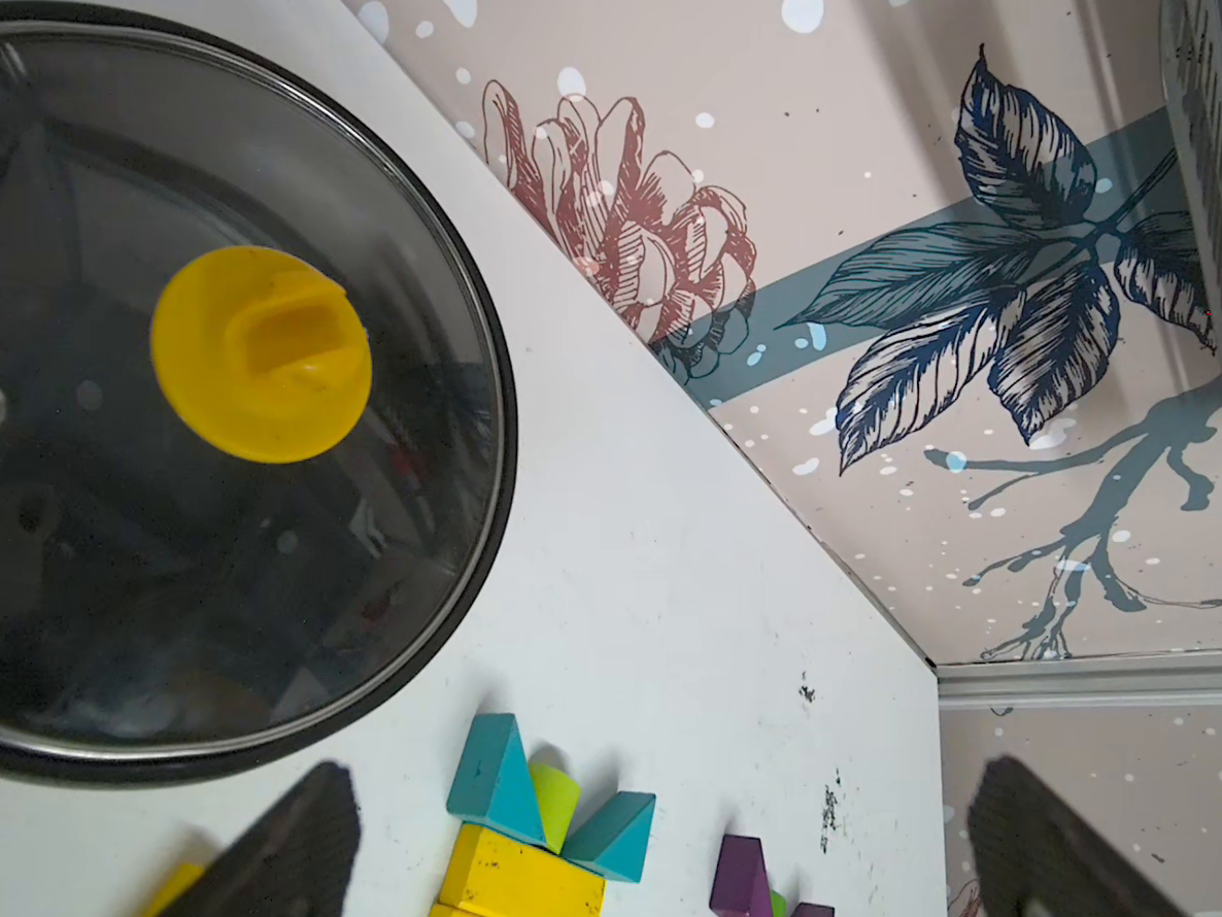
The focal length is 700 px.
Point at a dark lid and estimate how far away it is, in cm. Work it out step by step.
Location: (65, 592)
Endpoints: (88, 12), (106, 778)
Apparent size = √((106 - 88)² + (778 - 12)²) = 766 px
True size ≈ 15.7 cm
Distance from the camera = focal length · true size / apparent size = 700 · 15.7 / 766 = 14.3 cm
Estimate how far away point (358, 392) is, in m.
0.179
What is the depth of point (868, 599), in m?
0.766
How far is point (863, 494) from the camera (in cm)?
68.7
